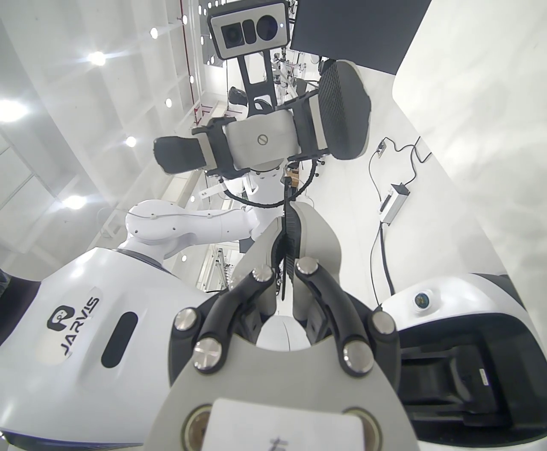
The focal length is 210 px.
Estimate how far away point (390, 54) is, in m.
1.194
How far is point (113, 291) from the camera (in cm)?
27.3
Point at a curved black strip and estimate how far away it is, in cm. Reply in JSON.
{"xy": [114, 349], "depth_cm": 24.2}
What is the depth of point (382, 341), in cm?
6.4
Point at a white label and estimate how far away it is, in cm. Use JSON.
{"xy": [238, 426], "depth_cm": 4.3}
